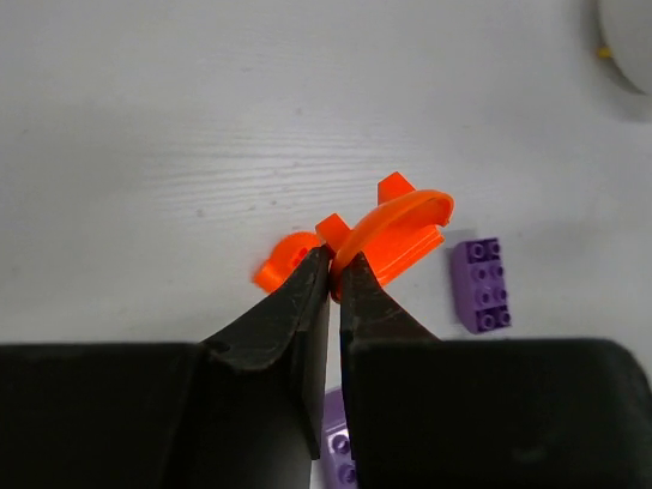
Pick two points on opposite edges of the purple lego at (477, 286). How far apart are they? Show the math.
Actual size ≈ 3.5 cm
Endpoints: (453, 290), (504, 282)
Apparent size = √((504 - 453)² + (290 - 282)²) = 52 px
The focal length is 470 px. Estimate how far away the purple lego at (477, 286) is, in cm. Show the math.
Distance = focal length × actual size / apparent size = 470 × 3.5 / 52 = 31.6 cm
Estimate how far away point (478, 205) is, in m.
0.35
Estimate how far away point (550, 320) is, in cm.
36.6
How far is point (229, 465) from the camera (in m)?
0.05
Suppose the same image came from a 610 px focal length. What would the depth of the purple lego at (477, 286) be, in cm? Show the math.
Distance = focal length × actual size / apparent size = 610 × 3.5 / 52 = 41.1 cm
